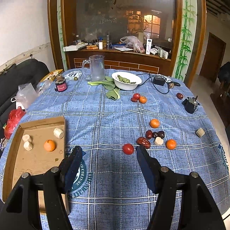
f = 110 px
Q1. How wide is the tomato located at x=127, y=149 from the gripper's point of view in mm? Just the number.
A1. 29

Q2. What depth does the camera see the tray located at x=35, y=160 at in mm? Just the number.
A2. 253

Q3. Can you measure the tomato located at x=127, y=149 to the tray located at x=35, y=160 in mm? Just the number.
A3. 277

